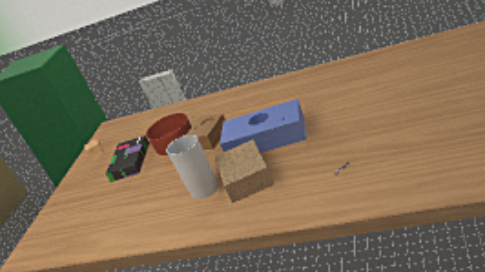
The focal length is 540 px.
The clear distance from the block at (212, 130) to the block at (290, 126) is 28 millimetres.
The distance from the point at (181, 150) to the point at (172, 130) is 269 millimetres.
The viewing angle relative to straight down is 61 degrees.
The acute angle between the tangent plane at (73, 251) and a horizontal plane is 0 degrees.
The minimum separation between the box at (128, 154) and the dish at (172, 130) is 20 millimetres.
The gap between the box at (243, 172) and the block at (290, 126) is 11 millimetres.
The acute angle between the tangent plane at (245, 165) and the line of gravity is 89 degrees.
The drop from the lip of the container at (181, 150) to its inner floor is 104 millimetres.
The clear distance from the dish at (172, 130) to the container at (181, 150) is 160 millimetres.
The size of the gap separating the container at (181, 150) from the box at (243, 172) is 12 millimetres.
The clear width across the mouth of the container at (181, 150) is 58 millimetres.
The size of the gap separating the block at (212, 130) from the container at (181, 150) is 107 millimetres.
